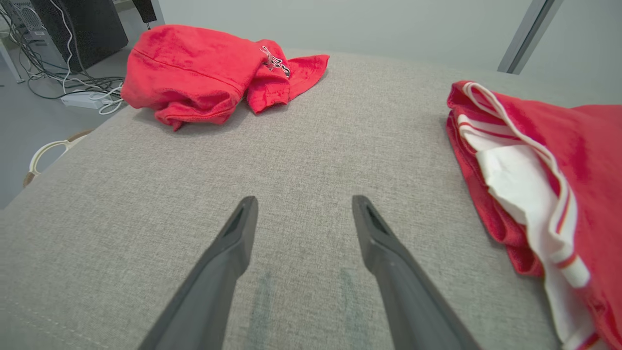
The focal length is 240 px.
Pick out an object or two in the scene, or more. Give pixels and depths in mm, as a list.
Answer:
- folded garment (544, 149): 149 mm

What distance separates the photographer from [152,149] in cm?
20.9

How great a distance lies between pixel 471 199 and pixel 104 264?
250mm

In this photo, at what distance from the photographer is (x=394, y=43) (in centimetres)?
61.9

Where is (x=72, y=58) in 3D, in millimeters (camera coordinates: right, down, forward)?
(-1204, -643, 1121)

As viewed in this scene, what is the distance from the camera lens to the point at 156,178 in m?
0.186

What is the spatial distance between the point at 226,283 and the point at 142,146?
0.203 meters

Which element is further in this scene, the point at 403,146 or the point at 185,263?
the point at 403,146

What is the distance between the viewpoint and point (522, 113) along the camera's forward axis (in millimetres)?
177

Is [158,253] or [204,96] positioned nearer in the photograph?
[158,253]

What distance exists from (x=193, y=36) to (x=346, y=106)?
0.173 metres

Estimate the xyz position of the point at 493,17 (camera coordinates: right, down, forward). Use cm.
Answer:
(42.9, -39.9, 53.8)

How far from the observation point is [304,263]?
144 millimetres

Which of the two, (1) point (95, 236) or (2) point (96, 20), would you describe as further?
(2) point (96, 20)

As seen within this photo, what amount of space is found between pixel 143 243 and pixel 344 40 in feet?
2.228

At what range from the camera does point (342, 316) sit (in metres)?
0.128

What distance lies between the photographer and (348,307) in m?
0.131

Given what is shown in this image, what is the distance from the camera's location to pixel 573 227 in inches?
4.91
